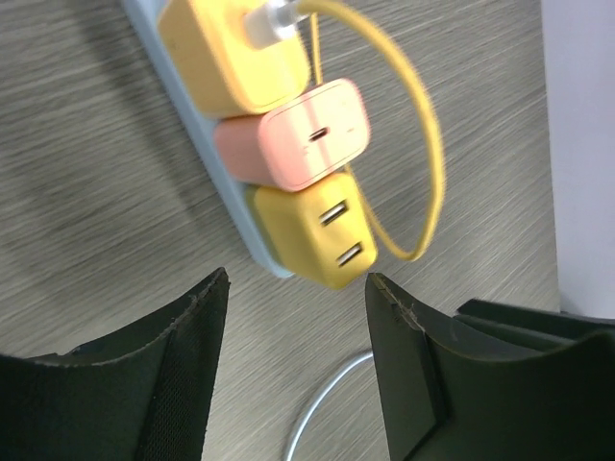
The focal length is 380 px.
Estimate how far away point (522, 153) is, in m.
0.319
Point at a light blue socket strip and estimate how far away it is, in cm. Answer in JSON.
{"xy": [253, 237], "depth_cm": 17.3}
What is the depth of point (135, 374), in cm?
6.5
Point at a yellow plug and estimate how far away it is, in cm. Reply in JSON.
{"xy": [314, 226], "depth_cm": 12.8}
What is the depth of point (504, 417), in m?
0.057
